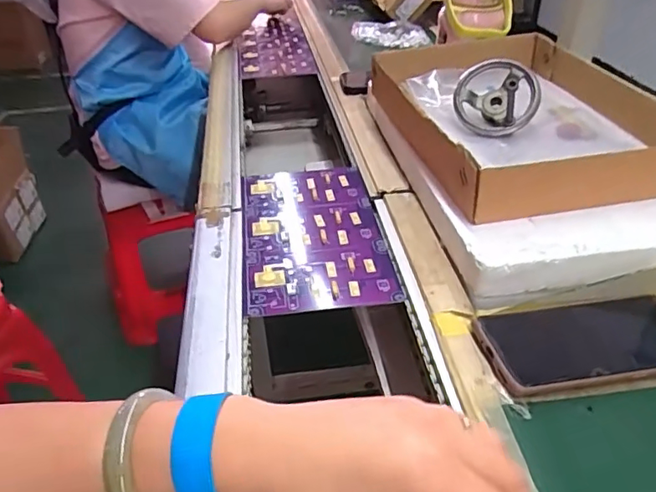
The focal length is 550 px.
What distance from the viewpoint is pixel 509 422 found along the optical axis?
0.367 m

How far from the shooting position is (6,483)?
25.9 cm

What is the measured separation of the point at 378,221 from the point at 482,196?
0.457ft

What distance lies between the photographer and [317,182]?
0.649 m

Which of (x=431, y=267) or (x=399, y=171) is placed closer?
(x=431, y=267)

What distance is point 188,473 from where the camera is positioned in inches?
9.86

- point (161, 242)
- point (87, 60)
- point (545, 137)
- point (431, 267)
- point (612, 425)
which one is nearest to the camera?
point (612, 425)

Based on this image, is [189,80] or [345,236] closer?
[345,236]

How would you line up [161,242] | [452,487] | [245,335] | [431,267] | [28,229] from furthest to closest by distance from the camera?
[28,229] → [161,242] → [431,267] → [245,335] → [452,487]

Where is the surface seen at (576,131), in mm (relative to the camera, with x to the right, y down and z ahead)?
(280, -129, 624)

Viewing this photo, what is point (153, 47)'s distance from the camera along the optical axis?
119.0cm

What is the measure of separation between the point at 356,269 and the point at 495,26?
562 millimetres

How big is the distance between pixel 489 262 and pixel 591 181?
0.132 m

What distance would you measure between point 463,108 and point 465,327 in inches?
12.29

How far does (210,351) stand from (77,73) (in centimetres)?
104.7

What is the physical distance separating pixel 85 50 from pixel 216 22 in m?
0.350

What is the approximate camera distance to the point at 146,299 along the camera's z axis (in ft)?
4.996

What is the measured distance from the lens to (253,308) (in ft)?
1.570

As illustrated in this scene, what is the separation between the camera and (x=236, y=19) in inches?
43.03

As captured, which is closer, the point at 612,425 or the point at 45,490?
the point at 45,490

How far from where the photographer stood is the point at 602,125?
2.108ft

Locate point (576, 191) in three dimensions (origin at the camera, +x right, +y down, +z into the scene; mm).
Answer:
(226, -50, 505)

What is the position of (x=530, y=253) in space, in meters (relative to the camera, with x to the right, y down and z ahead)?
(0.169, 0.007, 0.464)
